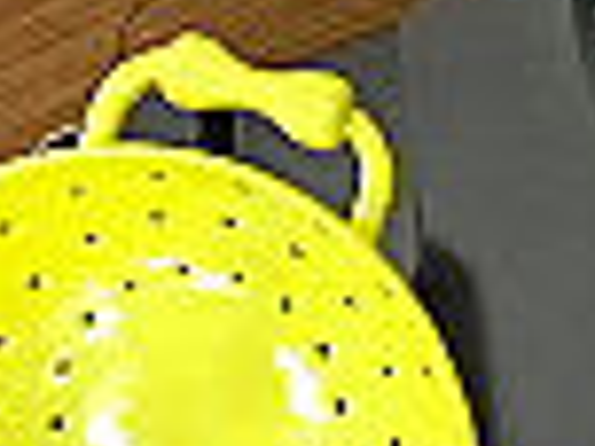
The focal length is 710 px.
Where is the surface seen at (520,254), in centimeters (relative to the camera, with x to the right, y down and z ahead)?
(13.8, 1.9, 42.7)

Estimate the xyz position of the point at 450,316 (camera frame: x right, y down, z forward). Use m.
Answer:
(0.096, 0.059, 0.441)

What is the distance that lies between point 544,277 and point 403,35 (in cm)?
20.5

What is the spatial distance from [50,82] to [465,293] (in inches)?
32.00

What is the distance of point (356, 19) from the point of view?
799 millimetres

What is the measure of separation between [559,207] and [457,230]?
0.217ft

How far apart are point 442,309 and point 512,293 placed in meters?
0.046

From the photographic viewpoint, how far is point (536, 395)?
1.331ft

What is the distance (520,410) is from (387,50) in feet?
0.962

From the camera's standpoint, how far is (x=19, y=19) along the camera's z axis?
3.630 ft

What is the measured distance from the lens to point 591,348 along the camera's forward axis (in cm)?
39.5

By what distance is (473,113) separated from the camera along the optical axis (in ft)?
1.516

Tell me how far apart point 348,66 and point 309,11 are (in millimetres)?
299

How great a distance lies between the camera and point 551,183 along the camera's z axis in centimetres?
42.4

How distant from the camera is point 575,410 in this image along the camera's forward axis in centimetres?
39.3

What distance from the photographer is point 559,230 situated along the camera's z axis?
16.41 inches

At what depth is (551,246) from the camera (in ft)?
1.369

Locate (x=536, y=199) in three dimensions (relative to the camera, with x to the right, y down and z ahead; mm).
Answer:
(149, -14, 428)
